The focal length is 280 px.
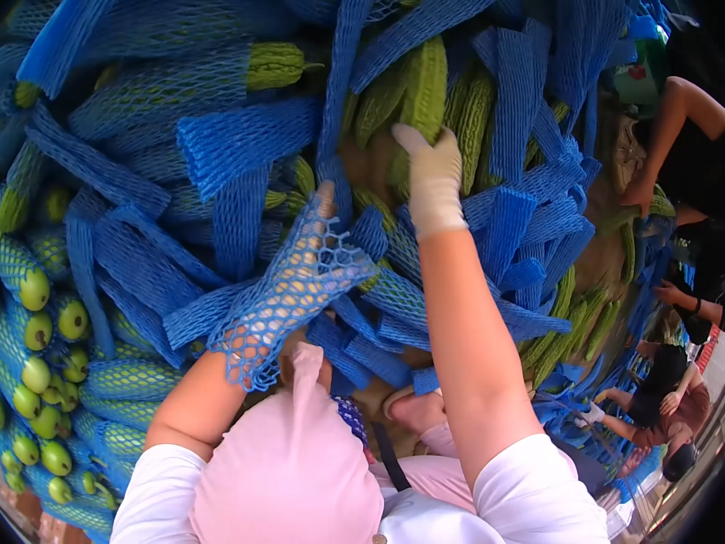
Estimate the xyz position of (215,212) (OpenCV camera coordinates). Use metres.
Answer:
(-0.159, -0.064, 0.268)

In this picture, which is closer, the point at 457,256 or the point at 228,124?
the point at 228,124

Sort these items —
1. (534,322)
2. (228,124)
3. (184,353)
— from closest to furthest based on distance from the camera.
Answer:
(228,124)
(184,353)
(534,322)

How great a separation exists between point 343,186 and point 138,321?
33.1 centimetres

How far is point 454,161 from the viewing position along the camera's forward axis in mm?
270

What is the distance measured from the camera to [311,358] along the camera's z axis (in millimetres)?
318

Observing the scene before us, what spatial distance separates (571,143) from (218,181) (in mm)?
627

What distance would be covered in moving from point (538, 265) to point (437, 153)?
0.885 feet

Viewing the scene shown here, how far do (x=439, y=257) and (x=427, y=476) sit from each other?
354mm

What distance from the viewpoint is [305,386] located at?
255mm

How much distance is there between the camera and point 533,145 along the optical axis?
38.7 centimetres

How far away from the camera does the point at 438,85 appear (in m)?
0.247

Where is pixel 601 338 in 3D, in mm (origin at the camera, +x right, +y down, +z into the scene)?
(856, 242, 694)

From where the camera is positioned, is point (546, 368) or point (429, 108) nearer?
point (429, 108)

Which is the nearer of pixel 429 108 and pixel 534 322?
pixel 429 108

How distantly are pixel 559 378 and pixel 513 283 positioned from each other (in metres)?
0.576

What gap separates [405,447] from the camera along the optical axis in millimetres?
667

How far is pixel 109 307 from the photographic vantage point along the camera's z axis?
0.850 ft

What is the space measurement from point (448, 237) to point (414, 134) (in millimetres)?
114

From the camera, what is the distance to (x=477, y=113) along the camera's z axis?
13.43 inches

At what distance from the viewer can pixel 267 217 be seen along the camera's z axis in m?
0.340

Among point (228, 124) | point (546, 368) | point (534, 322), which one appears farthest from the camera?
point (546, 368)

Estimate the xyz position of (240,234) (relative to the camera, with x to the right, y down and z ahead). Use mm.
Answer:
(-142, -43, 299)
